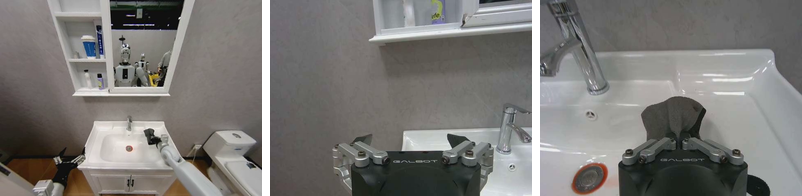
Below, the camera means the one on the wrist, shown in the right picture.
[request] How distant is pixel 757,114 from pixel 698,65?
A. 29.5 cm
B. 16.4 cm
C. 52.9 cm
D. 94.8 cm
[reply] B
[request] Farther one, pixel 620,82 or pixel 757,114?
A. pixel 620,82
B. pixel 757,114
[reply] A
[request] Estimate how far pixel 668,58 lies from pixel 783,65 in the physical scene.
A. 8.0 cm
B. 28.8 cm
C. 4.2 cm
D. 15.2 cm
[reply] B
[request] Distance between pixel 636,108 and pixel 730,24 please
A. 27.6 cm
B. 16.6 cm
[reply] A
